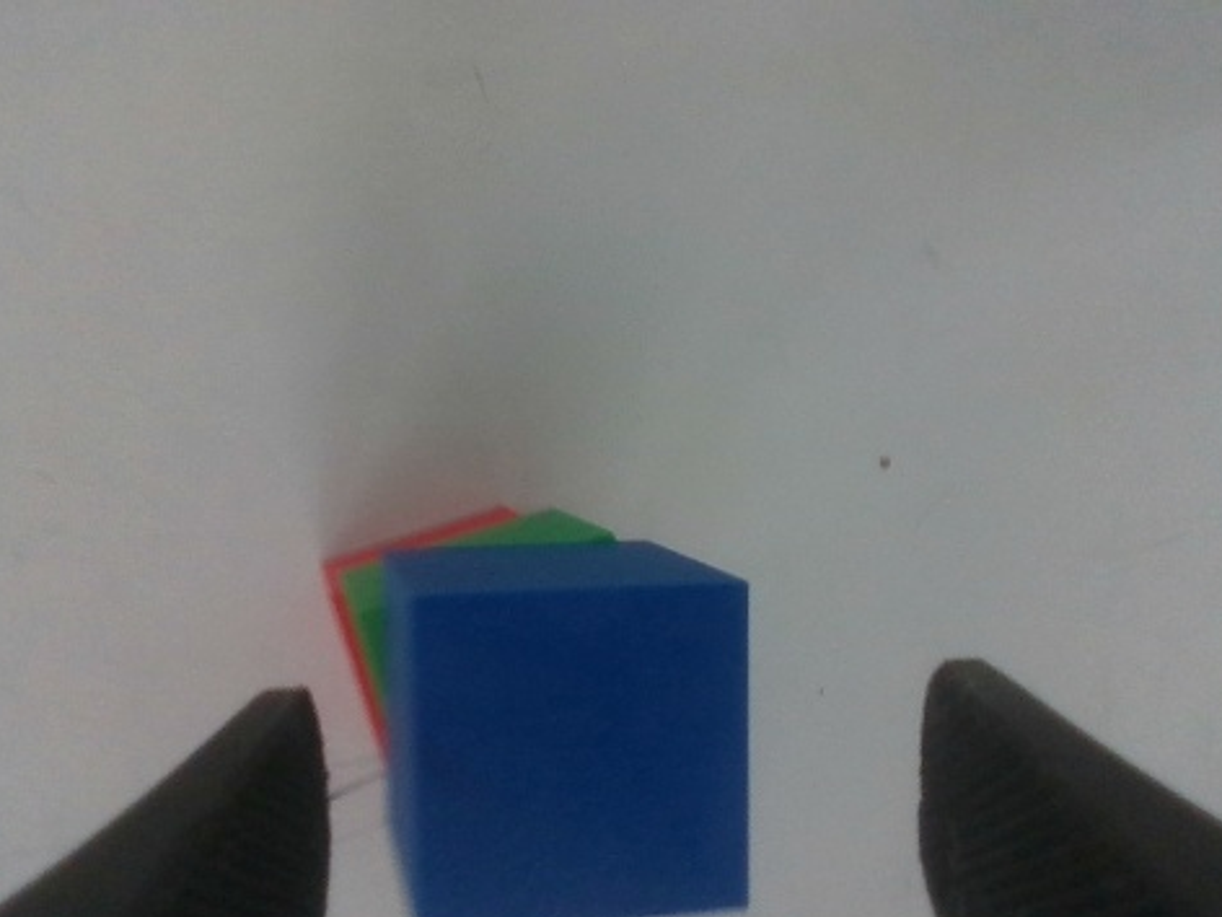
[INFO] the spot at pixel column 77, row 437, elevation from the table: 0 mm
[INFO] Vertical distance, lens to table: 304 mm
